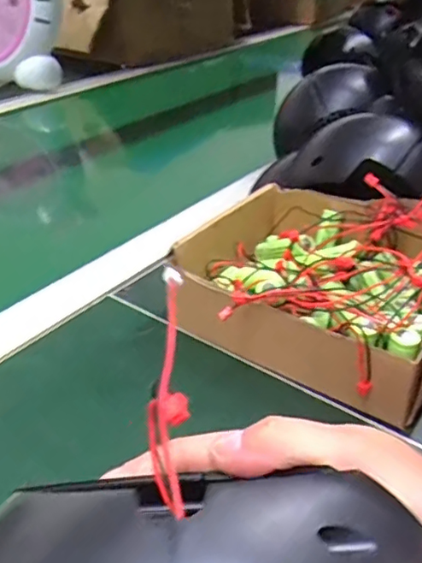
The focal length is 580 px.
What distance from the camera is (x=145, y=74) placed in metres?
1.05

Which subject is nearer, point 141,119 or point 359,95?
point 359,95

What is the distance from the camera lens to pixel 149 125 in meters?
1.11

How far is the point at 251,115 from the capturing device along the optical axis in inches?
52.04

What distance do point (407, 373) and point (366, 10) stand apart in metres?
0.96

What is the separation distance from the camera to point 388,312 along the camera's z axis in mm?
302

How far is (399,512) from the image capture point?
0.14 m

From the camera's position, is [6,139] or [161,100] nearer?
[6,139]

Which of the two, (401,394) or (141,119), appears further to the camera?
(141,119)

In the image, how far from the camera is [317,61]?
978 mm

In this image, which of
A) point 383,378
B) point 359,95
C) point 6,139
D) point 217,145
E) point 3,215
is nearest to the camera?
point 383,378

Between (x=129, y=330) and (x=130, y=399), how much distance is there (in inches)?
2.11

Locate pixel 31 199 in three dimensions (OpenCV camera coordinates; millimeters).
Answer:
(-324, -147, 1029)

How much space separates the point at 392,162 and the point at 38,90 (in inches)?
25.58

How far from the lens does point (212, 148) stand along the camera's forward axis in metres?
1.19

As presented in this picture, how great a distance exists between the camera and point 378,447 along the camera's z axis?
0.19m

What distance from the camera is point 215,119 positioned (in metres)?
1.22

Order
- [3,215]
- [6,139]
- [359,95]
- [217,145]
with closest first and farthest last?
[359,95], [6,139], [3,215], [217,145]

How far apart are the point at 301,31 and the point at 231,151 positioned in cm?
30.9

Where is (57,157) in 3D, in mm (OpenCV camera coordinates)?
(-255, -205, 947)

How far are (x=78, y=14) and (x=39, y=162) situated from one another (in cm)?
26.3

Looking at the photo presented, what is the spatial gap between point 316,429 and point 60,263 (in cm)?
100.0

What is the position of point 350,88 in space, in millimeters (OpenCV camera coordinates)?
(132, -182, 544)
